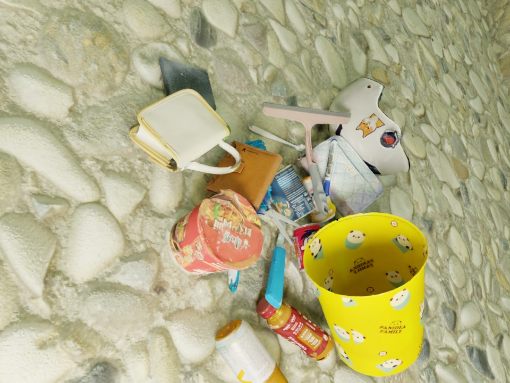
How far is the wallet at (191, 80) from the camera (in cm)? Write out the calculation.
Opposite edges: (158, 59), (215, 109)
Real span parallel to the image plane ≈ 15.4 cm
Span in pixels = √((215 - 158)² + (109 - 59)²) = 76 px
Focal length ≈ 490 px
Depth = focal length × real span / span in pixels = 490 × 15.4 / 76 = 99.3 cm
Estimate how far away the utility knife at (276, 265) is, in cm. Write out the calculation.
Opposite edges: (280, 232), (273, 306)
Real span parallel to the image plane ≈ 14.7 cm
Span in pixels = √((280 - 273)² + (306 - 232)²) = 74 px
Depth = focal length × real span / span in pixels = 490 × 14.7 / 74 = 97.3 cm
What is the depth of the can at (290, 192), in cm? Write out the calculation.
Opposite edges: (278, 171), (305, 216)
Real span parallel to the image plane ≈ 11.3 cm
Span in pixels = √((305 - 278)² + (216 - 171)²) = 52 px
Depth = focal length × real span / span in pixels = 490 × 11.3 / 52 = 106.5 cm
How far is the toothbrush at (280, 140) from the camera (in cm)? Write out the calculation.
Opposite edges: (248, 127), (304, 149)
Real span parallel to the image plane ≈ 14.1 cm
Span in pixels = √((304 - 248)² + (149 - 127)²) = 60 px
Depth = focal length × real span / span in pixels = 490 × 14.1 / 60 = 115.2 cm
